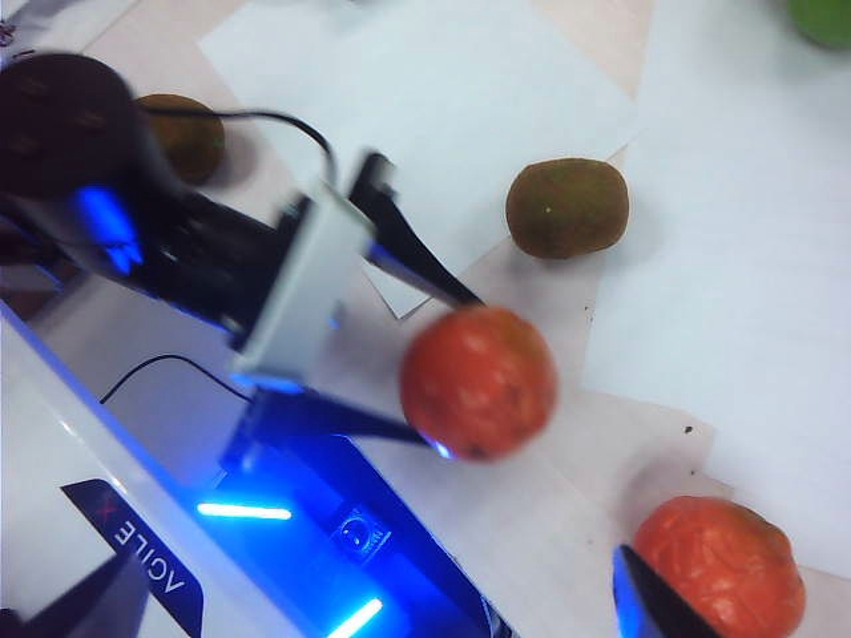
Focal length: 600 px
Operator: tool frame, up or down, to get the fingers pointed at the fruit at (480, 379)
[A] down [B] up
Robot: [A] down
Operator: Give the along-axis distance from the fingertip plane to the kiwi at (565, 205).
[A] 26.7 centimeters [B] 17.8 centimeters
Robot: [A] 26.7 centimeters
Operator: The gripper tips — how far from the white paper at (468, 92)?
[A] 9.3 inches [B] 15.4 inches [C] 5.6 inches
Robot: [B] 15.4 inches
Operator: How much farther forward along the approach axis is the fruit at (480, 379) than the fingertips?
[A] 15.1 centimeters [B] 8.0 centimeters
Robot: [A] 15.1 centimeters
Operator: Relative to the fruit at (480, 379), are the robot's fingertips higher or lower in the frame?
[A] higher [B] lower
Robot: [B] lower
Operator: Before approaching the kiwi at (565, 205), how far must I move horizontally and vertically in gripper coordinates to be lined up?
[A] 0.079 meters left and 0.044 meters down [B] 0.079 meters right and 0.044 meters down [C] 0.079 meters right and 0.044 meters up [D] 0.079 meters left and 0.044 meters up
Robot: [B] 0.079 meters right and 0.044 meters down
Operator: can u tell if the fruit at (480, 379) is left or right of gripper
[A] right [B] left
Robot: [A] right
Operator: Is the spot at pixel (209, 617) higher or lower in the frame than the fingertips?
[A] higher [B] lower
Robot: [B] lower
